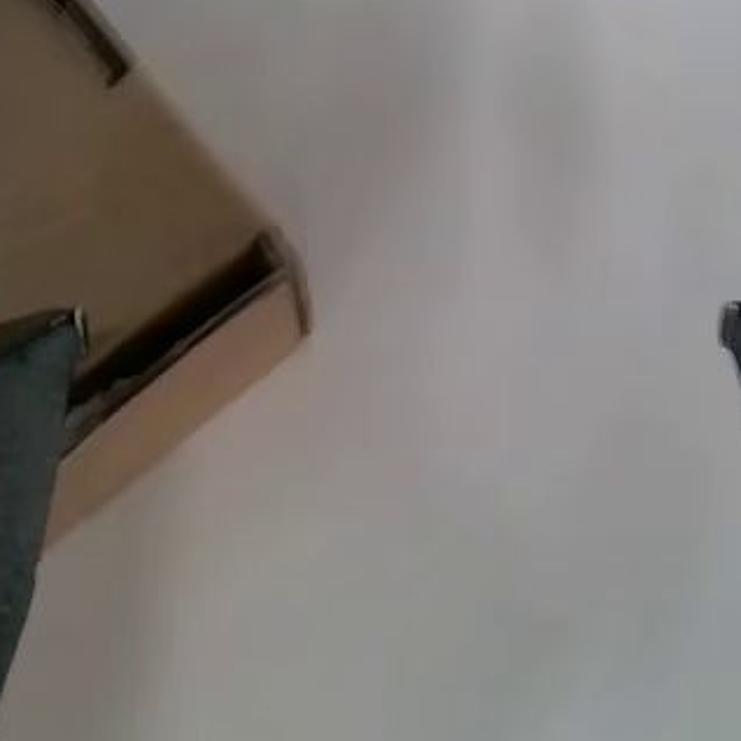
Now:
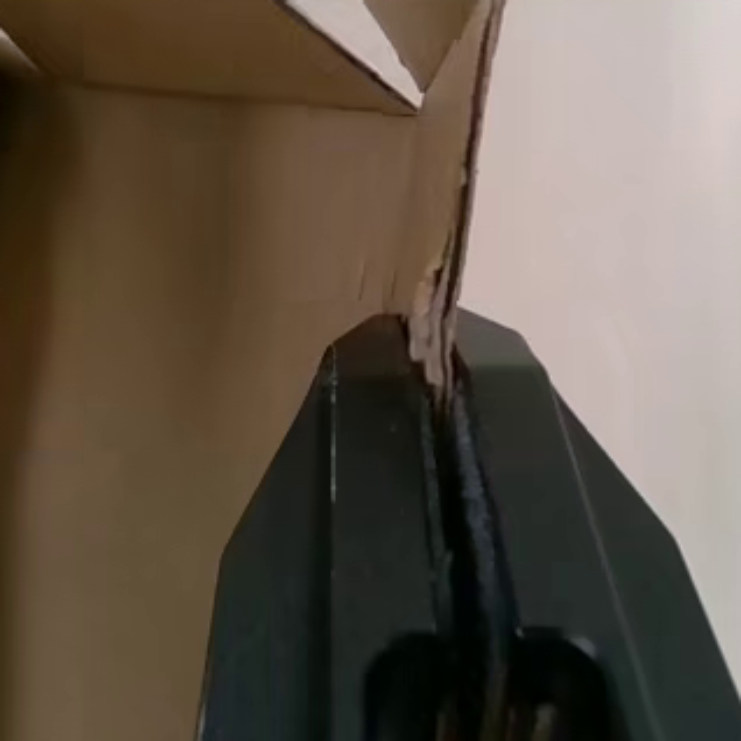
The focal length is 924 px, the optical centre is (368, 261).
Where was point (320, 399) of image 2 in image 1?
on the gripper
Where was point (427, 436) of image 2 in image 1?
on the gripper
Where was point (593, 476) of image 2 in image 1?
on the gripper
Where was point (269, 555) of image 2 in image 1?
on the gripper
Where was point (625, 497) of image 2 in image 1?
on the gripper
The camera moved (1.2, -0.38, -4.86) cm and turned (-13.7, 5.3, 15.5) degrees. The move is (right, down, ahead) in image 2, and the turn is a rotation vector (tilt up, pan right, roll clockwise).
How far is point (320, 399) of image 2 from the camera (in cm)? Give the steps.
Match in image 1: it moves with the camera, so can't triangulate
Depth by eye ~ 7.1 cm
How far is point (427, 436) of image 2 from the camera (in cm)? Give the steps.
Match in image 1: it moves with the camera, so can't triangulate
Depth by eye ~ 6.9 cm
